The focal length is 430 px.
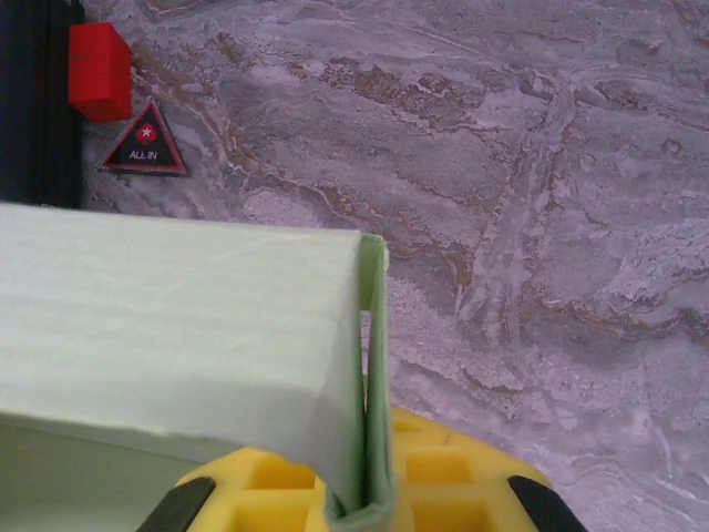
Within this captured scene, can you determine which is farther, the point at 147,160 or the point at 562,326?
the point at 147,160

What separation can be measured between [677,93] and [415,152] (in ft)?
0.650

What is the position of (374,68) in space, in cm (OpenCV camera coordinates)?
(1.4, -15.0, 32.5)

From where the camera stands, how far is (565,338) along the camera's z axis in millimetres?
287

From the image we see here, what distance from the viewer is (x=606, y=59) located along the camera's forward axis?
1.054 ft

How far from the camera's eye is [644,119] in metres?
0.312

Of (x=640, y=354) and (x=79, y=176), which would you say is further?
(x=79, y=176)

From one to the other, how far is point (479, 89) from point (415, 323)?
18.0 cm

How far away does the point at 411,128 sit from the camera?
1.037ft

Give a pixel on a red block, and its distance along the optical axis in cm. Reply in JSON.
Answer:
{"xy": [101, 69], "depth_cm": 29.9}

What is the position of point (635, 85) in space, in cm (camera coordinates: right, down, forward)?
(20.7, -13.4, 31.7)

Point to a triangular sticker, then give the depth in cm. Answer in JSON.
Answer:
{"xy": [145, 150], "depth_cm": 31.1}

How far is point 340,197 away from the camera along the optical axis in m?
0.308

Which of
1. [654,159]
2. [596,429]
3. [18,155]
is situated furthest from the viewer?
[654,159]

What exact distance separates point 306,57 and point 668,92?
270mm

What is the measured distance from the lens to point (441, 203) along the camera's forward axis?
0.306 m

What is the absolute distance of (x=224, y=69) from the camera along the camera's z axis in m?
0.328

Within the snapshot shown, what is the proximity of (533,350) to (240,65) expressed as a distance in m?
0.297

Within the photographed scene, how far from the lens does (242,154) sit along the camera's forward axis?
0.316 meters
